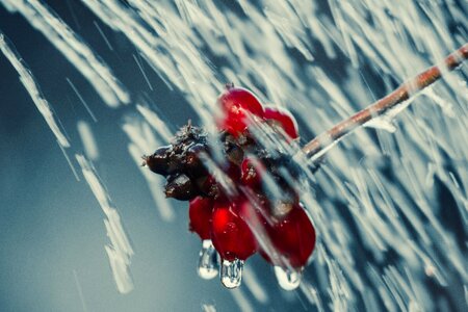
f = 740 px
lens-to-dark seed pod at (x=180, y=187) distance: 104 millimeters
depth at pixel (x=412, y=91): 93 millimeters
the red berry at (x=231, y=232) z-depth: 108 millimeters
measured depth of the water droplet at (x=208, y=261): 114 millimeters
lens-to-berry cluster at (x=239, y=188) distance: 106 millimeters
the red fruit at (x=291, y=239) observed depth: 108 millimeters
